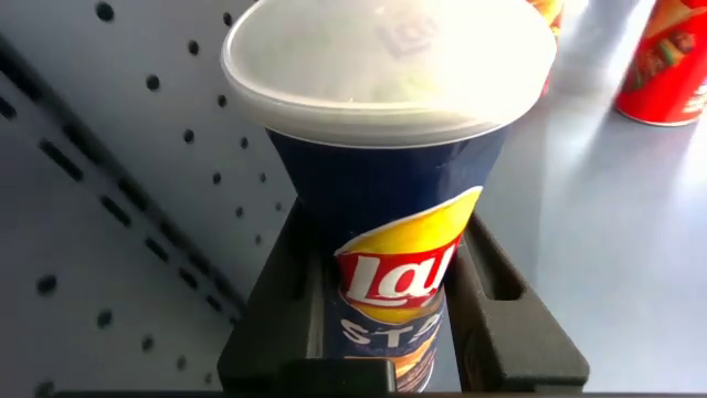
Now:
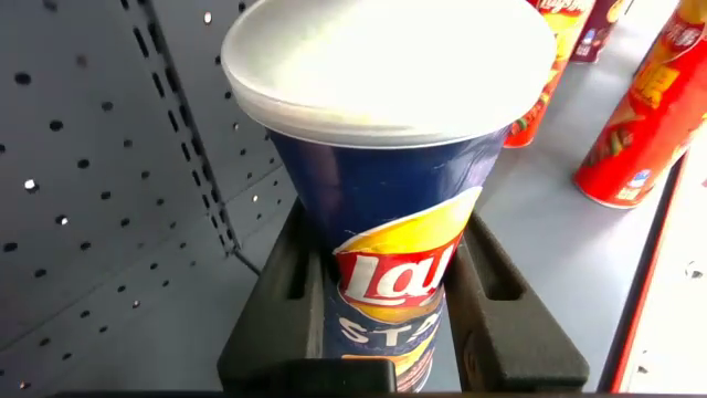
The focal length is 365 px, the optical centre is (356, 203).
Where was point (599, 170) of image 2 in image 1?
[652, 90]
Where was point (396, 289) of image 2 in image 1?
moved
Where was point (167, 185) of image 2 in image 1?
[179, 327]
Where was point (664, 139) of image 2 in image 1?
out of view
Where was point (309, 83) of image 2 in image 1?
moved
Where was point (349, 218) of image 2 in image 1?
on the gripper
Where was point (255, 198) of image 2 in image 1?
hidden
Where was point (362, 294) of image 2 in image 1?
moved
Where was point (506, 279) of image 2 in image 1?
on the gripper
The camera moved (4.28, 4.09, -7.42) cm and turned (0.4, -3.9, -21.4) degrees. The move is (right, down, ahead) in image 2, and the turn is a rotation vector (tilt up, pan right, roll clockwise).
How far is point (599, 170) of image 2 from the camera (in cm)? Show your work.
Same point in image 1: (652, 90)
Lens distortion: small
Corrected for the turn = (652, 90) rotated by (-0.4, 3.9, 21.4) degrees = (717, 213)
Parallax in x = 717 - 599 = 118 px
Pixels from centre = 717 - 356 = 361 px
Depth = (focal length * move right - pixels from centre * move ahead) / parallax = (365 * 4.28 - 361 * (-7.42)) / 118 = (1562.2 - (-2678.62)) / 118 = 4240.82 / 118 = 35.9 cm
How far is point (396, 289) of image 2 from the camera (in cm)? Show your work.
Same point in image 1: it moved, so can't triangulate
Depth by eye ~ 9.3 cm
